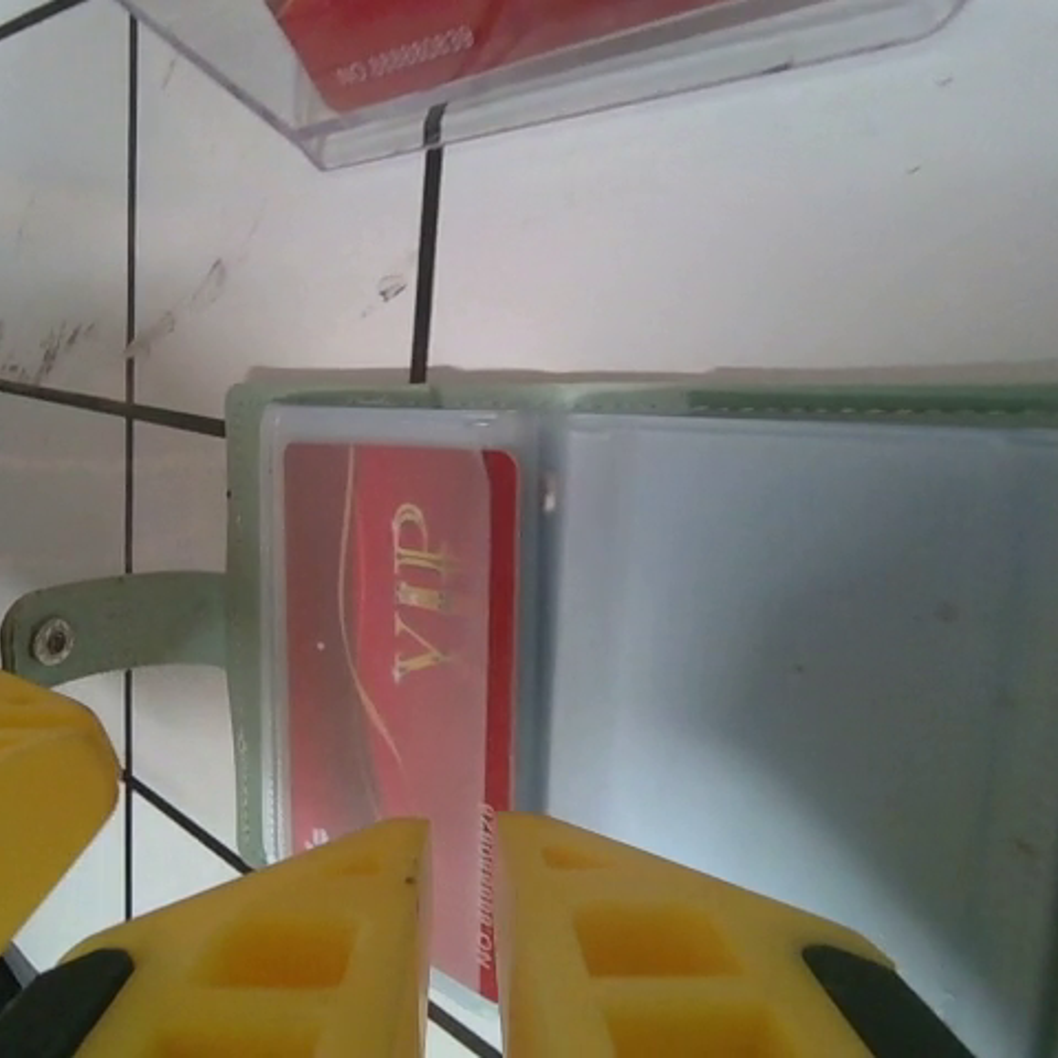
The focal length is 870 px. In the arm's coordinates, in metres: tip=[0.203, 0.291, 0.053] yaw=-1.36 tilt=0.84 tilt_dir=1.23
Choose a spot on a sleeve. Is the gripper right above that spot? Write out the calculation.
Sleeve: at (393, 640)
Going straight down, the gripper lands at: (640, 775)
Offset right in the image ≈ -0.044 m
Offset up in the image ≈ 0.015 m
Image right, in the arm's axes = (cos(yaw), sin(yaw)) = (cos(-1.36), sin(-1.36)) = (0.209, -0.978)
Image up, in the arm's axes = (-sin(yaw), cos(yaw)) = (0.978, 0.209)
Move = offset right × image right + offset up × image up = -0.044 × (0.209, -0.978) + 0.015 × (0.978, 0.209) = (0.005, 0.046) m
Goal = tip + move = (0.203, 0.291) + (0.005, 0.046) = (0.208, 0.337) m
Length of the move = √(0.005² + 0.046²) = 0.046 m
Lined up (within 0.02 m)? 0.046 ≥ 0.02, so no
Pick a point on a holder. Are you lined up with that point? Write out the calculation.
Holder: at (624, 67)
Going straight down, the gripper lands at: (640, 775)
Offset right in the image ≈ -0.001 m
Offset up in the image ≈ 0.095 m
Image right, in the arm's axes = (cos(yaw), sin(yaw)) = (cos(-1.36), sin(-1.36)) = (0.209, -0.978)
Image up, in the arm's axes = (-sin(yaw), cos(yaw)) = (0.978, 0.209)
Move = offset right × image right + offset up × image up = -0.001 × (0.209, -0.978) + 0.095 × (0.978, 0.209) = (0.093, 0.021) m
Goal = tip + move = (0.203, 0.291) + (0.093, 0.021) = (0.296, 0.312) m
Length of the move = √(0.093² + 0.021²) = 0.095 m
Lined up (within 0.02 m)? 0.095 ≥ 0.02, so no
